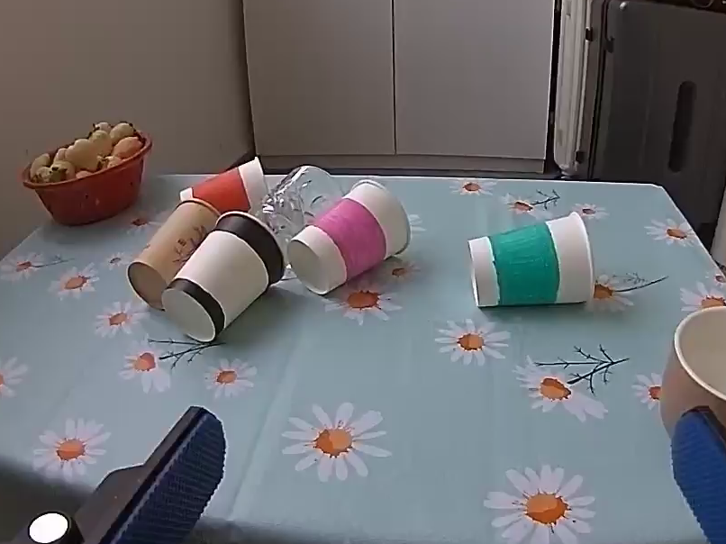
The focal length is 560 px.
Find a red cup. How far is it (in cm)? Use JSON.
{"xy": [219, 187], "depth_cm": 52.1}
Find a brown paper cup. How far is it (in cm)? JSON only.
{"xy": [170, 249], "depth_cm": 42.5}
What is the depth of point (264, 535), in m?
0.263
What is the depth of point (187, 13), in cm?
131.5
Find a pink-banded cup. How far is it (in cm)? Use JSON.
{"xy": [349, 235], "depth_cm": 44.7}
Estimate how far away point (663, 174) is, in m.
1.274
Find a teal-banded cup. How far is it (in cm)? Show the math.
Pixel: (530, 260)
Endpoints: (471, 270), (592, 256)
Size in the image = sqrt((592 - 471)^2 + (270 - 256)^2) = 122 px
True size ≈ 9.2 cm
Depth = focal length * true size / size in the image = 560 * 9.2 / 122 = 42.2 cm
